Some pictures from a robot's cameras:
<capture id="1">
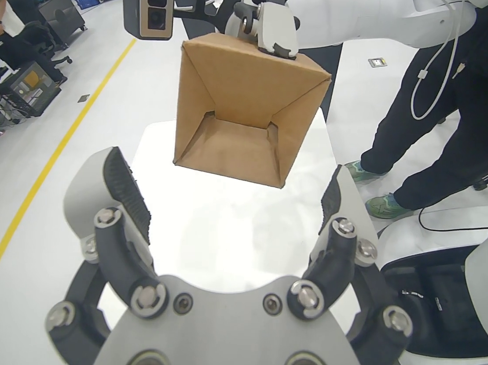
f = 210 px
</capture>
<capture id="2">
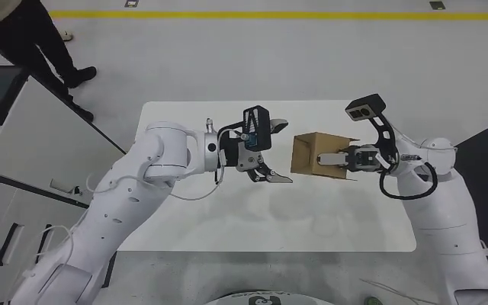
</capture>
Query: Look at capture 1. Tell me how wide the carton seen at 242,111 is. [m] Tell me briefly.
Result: About 0.078 metres, judging by the image.
